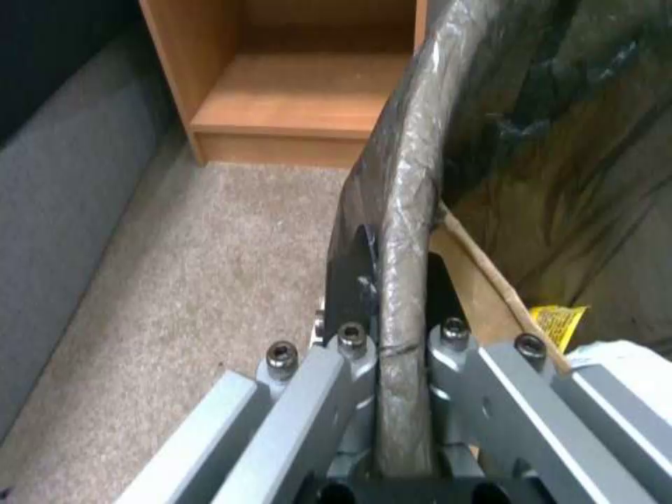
I need to know which of pixel <87, 467> and pixel <300, 411> is farther from the camera.
pixel <87, 467>
please estimate depth for pixel <125, 291>
Use meters. Number only.
0.474
What distance is pixel <267, 382> from the camera at in meters? Number only.
0.087
Work out how far pixel <253, 458> is from the camera's viewpoint. Use meters. Number only.
0.063
Estimate the distance that separates pixel <138, 456> and pixel <253, 458>. Use meters. Number only.
0.381
